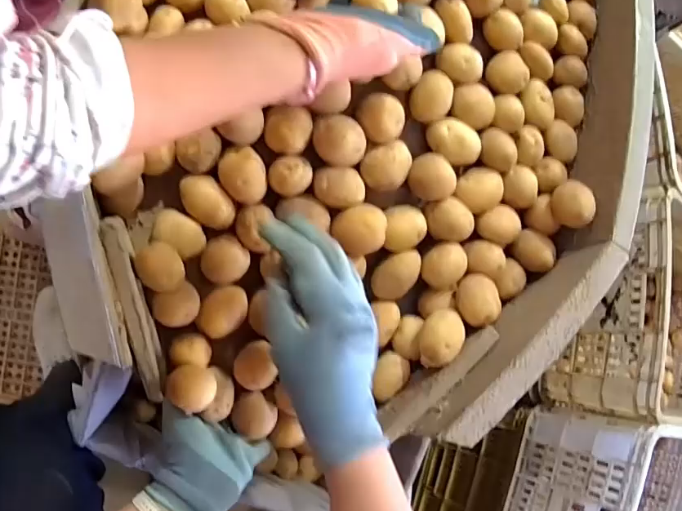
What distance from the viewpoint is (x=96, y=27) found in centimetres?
20.2

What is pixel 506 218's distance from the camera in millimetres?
508

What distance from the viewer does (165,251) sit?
1.288 ft

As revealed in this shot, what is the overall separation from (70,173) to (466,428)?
0.381 meters

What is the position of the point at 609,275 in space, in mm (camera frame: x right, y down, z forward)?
(284, 12, 473)

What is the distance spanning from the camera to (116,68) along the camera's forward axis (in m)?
0.208

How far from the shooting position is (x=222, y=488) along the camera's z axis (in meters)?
0.386

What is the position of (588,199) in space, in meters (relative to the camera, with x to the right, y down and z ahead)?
(0.262, -0.061, 0.479)

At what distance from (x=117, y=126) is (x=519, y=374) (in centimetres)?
39.5

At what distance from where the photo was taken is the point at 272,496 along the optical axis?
596 mm

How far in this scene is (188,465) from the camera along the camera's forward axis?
0.374m

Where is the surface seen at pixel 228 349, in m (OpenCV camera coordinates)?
(-0.110, 0.092, 0.483)

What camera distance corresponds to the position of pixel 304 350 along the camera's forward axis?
1.130 ft

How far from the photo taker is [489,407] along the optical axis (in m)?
0.438
